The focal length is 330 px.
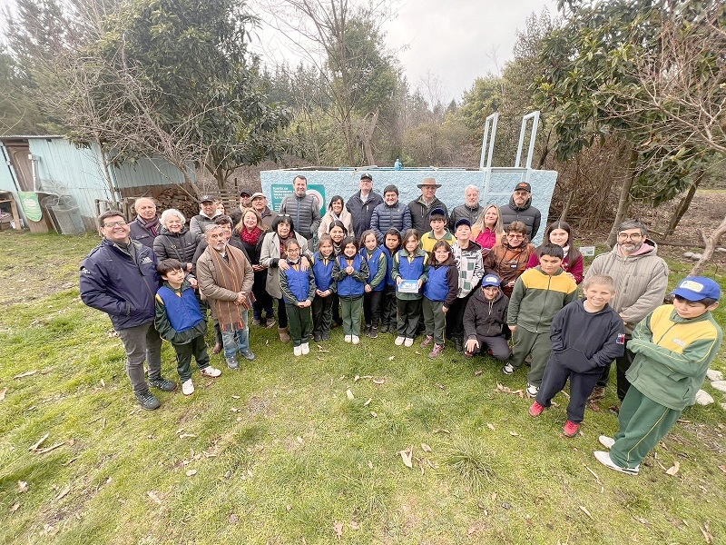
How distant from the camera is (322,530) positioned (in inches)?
92.3

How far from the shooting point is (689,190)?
8.59m

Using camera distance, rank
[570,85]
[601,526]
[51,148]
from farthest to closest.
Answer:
[51,148], [570,85], [601,526]

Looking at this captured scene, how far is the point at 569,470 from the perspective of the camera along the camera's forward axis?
9.04 ft

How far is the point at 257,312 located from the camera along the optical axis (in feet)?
16.8

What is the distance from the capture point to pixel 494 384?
3779mm

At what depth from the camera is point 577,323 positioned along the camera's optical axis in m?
2.88

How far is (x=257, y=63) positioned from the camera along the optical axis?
10.1m

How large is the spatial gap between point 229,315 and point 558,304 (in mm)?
3637

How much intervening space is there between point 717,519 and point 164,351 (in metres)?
5.71

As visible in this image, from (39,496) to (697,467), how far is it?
5.44m

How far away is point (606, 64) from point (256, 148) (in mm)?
8647

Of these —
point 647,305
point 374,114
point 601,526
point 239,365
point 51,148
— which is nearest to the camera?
point 601,526

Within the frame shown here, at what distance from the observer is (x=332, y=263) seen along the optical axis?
14.2ft

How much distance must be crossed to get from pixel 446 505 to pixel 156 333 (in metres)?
3.21

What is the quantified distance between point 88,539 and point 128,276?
1993 mm

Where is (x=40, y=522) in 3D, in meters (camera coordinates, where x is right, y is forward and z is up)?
(-2.39, 2.43, -1.85)

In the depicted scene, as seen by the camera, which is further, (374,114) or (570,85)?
(374,114)

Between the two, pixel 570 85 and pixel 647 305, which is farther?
pixel 570 85

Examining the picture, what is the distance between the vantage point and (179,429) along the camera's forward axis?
321cm

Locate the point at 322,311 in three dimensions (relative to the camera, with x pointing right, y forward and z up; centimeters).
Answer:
(-57, 464, -55)

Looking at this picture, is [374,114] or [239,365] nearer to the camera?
[239,365]

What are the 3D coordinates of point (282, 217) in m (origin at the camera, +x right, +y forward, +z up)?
(-1.04, 4.26, 0.71)
